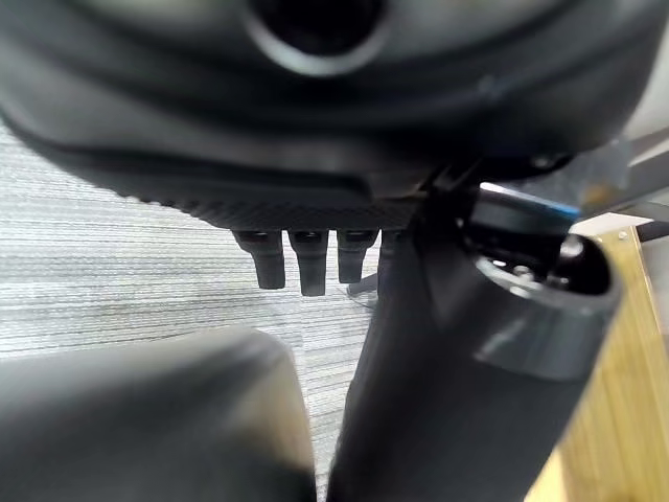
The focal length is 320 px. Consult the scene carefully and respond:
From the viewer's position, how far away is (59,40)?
0.133ft

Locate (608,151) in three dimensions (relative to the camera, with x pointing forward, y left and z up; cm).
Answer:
(5.8, -4.7, 2.1)

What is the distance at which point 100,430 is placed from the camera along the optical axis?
0.257 ft

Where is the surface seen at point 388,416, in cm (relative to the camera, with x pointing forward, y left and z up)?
(6.0, -0.7, -2.9)

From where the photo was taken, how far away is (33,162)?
0.403 metres

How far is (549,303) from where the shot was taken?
0.150ft

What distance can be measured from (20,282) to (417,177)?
0.533 metres

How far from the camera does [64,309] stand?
15.93 inches

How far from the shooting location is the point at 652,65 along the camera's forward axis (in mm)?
47

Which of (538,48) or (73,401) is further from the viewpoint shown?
(73,401)

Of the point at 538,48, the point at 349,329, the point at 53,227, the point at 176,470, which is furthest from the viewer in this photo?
the point at 349,329

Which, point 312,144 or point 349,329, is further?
point 349,329

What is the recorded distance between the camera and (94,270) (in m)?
0.420

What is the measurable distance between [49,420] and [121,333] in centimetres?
42.0

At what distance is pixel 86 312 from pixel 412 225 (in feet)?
1.655

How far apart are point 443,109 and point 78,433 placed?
10.7cm

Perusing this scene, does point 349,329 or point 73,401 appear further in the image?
point 349,329

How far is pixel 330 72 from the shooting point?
0.146 ft

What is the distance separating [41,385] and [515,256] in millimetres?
141

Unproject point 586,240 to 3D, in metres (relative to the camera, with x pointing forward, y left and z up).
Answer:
(0.061, -0.046, 0.005)

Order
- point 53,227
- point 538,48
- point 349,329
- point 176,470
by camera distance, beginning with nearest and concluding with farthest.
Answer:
1. point 538,48
2. point 176,470
3. point 53,227
4. point 349,329

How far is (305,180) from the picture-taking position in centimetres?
6.0

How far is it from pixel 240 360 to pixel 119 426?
0.122 m
